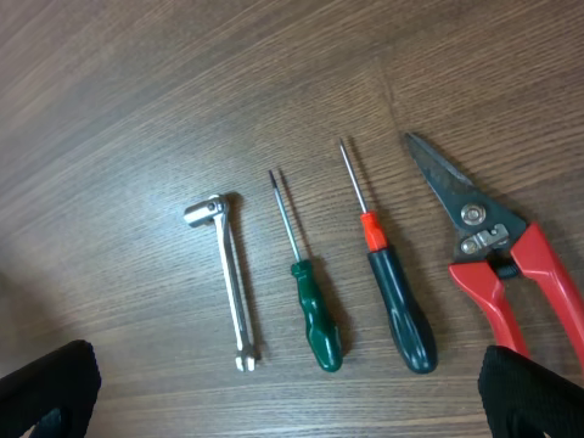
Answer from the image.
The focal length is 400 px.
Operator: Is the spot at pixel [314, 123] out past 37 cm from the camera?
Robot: No
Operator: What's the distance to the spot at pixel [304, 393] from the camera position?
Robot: 27.9 cm
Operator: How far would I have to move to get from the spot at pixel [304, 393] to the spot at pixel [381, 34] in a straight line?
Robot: 24.3 cm
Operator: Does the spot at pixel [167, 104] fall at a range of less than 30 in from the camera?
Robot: Yes
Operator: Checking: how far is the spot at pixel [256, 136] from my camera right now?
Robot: 27.9 cm
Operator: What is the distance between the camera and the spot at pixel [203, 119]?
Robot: 29.6 cm
